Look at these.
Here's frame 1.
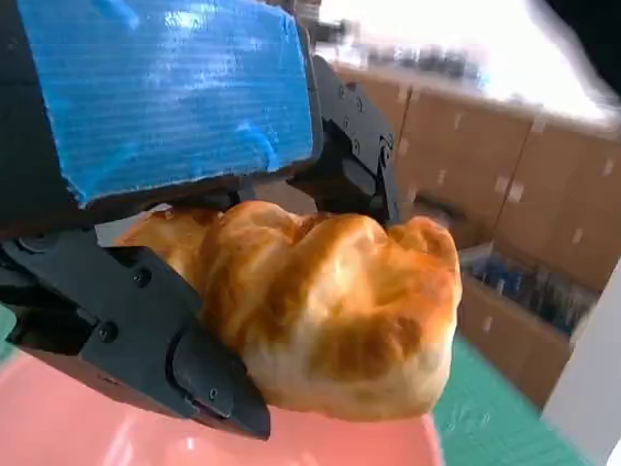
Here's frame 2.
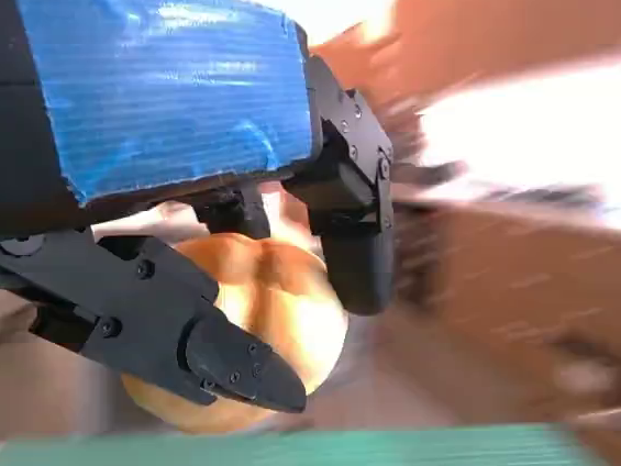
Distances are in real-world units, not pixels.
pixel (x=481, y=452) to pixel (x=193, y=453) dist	0.30 meters
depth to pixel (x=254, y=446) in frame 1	0.26 meters
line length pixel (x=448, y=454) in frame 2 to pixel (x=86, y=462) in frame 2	0.36 meters
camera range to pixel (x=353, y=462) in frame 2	0.42 meters
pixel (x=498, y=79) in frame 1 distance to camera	1.78 meters
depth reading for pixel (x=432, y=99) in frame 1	1.91 meters
